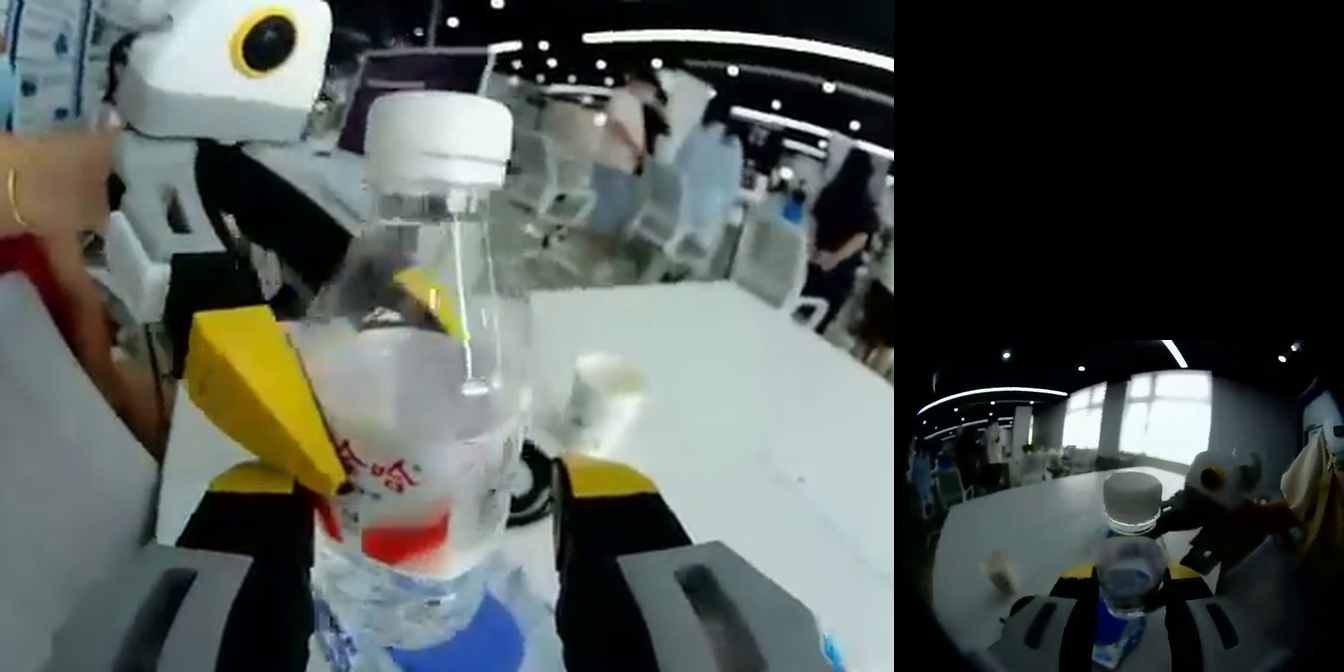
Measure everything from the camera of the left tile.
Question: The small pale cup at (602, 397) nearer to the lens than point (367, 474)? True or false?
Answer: false

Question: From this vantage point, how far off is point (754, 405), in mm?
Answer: 452 millimeters

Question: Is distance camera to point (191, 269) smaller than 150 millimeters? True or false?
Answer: true

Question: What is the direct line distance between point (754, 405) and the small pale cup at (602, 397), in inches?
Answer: 12.6 inches

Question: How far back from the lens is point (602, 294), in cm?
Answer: 73.7 centimeters

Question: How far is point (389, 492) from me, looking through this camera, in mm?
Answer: 85 millimeters

